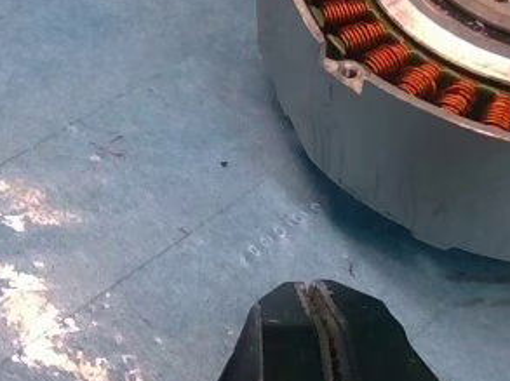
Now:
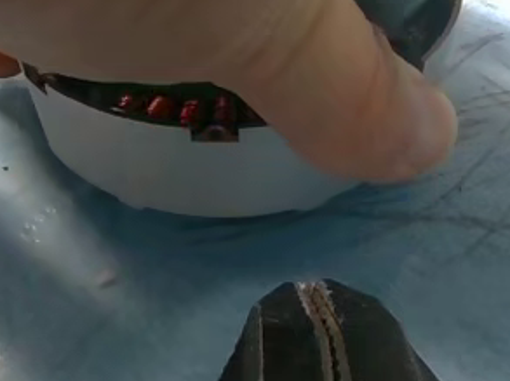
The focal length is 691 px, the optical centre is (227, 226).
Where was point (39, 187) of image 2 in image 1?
[263, 194]
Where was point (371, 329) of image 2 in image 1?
on the gripper
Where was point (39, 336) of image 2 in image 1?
out of view
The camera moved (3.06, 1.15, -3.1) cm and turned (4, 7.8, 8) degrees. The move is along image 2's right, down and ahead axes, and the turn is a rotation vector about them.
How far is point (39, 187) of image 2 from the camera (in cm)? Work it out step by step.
In image 1: (263, 194)
Lens distortion: small
Without the rotation = (263, 194) rotated by (-4, -7.8, -8) degrees = (168, 244)
Disparity in x = 168 - 39 = 129 px
Pixels from centre = 168 - 227 = -59 px
Depth = (focal length * move right - pixels from centre * move ahead) / disparity = (691 * 3.06 - (-59) * (-3.1)) / 129 = (2114.46 - 182.9) / 129 = 1931.56 / 129 = 15.0 cm
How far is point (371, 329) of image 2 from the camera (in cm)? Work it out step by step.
In image 1: it moves with the camera, so can't triangulate
Estimated depth ≈ 7.9 cm
